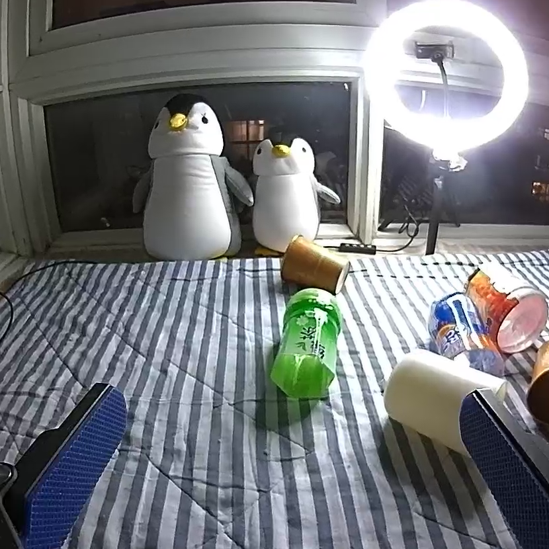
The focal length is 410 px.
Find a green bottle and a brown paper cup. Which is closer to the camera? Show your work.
Green bottle: at (304, 364), depth ≈ 37.3 cm
Brown paper cup: at (308, 265), depth ≈ 57.0 cm
Depths: 37.3 < 57.0
Closer to the camera: green bottle
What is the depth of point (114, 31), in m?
0.60
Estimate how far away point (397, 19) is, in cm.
50.6
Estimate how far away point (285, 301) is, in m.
0.57
